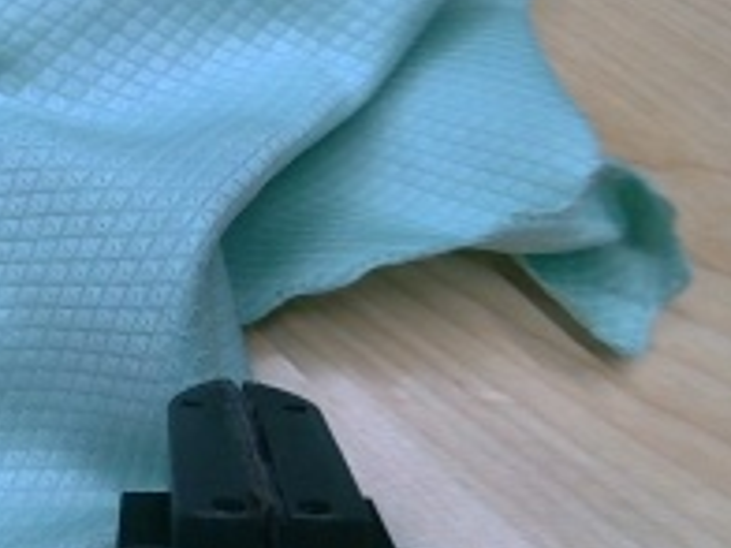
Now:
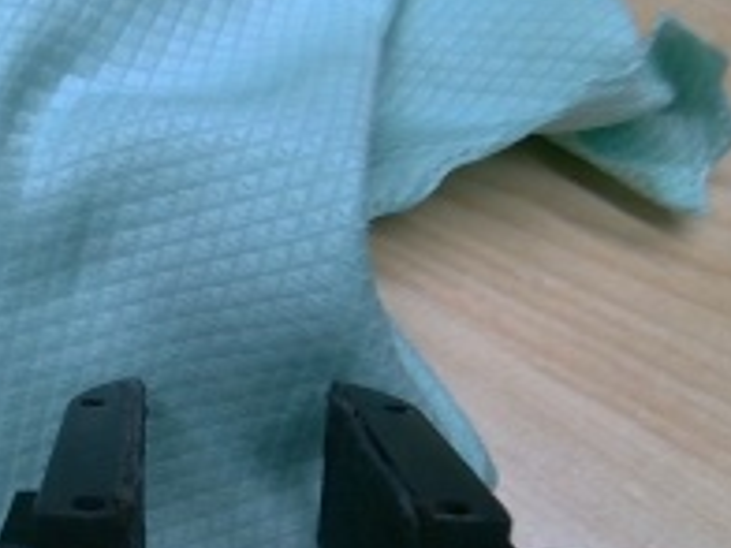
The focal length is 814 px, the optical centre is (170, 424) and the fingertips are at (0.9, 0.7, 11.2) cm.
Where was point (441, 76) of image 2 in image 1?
[413, 174]
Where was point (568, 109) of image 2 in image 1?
[495, 234]
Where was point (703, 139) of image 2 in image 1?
[656, 278]
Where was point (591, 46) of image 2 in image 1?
[549, 172]
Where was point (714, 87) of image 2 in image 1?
[666, 231]
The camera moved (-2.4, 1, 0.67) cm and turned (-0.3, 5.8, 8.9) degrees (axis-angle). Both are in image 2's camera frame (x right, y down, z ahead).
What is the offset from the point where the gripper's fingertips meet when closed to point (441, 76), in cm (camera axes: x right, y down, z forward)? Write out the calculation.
Same point in image 1: (413, 174)
Lens distortion: small
Corrected for the turn = (413, 174) rotated by (0.3, -5.8, -8.9) degrees = (286, 147)
Parallax in x = 286 - 441 = -155 px
Pixels from centre = 286 - 170 = 116 px
Depth = (focal length * move right - pixels from centre * move ahead) / parallax = (814 * (-2.4) - 116 * 0.67) / (-155) = (-1953.6 - 77.72) / (-155) = -2031.32 / (-155) = 13.1 cm
Right of the camera = (x - centre x) * depth / focal length = (441 - 170) * 13.1 / 814 = 4.4 cm
Down from the camera = (y - centre y) * depth / focal length = (76 - 424) * 13.1 / 814 = -5.6 cm
From the fingertips = (right, down, depth) - fingertips = (4.4, -5.6, 13.1) - (0.9, 0.7, 11.2) = (3.5, -6.3, 1.9) cm
Is that point where the fingertips would close? no
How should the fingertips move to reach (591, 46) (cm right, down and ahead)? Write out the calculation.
Same point in image 1: (549, 172)
Lens distortion: small
Corrected for the turn = (549, 172) rotated by (0.3, -5.8, -8.9) degrees = (412, 130)
Parallax in x = 412 - 591 = -179 px
Pixels from centre = 412 - 170 = 242 px
Depth = (focal length * move right - pixels from centre * move ahead) / parallax = (814 * (-2.4) - 242 * 0.67) / (-179) = (-1953.6 - 162.14) / (-179) = -2115.74 / (-179) = 11.8 cm
Right of the camera = (x - centre x) * depth / focal length = (591 - 170) * 11.8 / 814 = 6.1 cm
Down from the camera = (y - centre y) * depth / focal length = (46 - 424) * 11.8 / 814 = -5.5 cm
From the fingertips = (right, down, depth) - fingertips = (6.1, -5.5, 11.8) - (0.9, 0.7, 11.2) = (5.2, -6.2, 0.6) cm
Is that point where the fingertips would close? no
